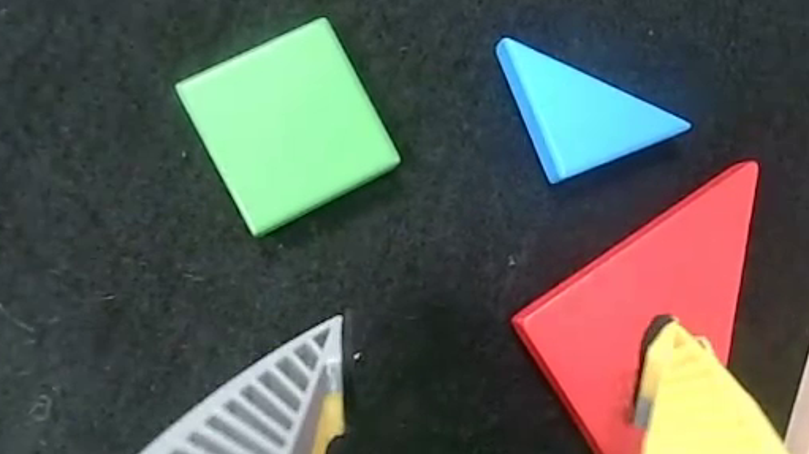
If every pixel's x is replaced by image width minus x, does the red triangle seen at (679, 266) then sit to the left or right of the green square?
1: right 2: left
2: left
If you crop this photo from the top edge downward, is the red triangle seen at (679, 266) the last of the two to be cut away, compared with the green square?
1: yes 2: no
1: yes
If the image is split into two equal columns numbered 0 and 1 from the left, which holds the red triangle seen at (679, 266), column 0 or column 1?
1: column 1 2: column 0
1: column 1
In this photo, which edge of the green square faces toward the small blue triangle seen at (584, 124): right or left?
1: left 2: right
2: right
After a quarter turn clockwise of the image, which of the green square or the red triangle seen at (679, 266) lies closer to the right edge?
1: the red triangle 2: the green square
2: the green square
